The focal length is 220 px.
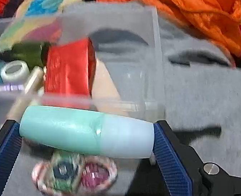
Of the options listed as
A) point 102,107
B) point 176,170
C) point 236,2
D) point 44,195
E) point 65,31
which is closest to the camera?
point 176,170

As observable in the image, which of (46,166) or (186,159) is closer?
(186,159)

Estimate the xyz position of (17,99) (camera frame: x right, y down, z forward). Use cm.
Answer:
(-8.0, 0.3, 16.0)

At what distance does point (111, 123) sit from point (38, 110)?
0.131 ft

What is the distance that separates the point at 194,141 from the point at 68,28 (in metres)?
0.210

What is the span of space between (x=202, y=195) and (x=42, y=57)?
264 millimetres

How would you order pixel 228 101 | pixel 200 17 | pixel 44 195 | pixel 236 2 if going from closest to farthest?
1. pixel 44 195
2. pixel 228 101
3. pixel 200 17
4. pixel 236 2

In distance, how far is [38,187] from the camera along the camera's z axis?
17.3 cm

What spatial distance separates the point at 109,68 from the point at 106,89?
5.2cm

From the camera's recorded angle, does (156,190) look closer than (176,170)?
No

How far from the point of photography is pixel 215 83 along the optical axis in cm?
25.5

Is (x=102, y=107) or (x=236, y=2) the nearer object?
(x=102, y=107)

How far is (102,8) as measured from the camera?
0.418 m

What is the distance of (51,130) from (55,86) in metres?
0.139

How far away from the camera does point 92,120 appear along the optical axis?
0.111 meters

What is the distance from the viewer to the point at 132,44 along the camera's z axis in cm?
29.1

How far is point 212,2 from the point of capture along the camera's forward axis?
0.479 meters

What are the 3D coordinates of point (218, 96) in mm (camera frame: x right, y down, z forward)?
(113, 1, 239)

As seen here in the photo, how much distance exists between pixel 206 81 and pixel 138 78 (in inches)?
3.36

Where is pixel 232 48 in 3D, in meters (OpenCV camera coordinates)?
(0.251, -0.099, 0.437)

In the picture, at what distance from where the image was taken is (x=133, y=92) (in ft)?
0.836

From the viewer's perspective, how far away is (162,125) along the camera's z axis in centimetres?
11.2

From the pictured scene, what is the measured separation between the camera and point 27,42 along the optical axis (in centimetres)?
28.5
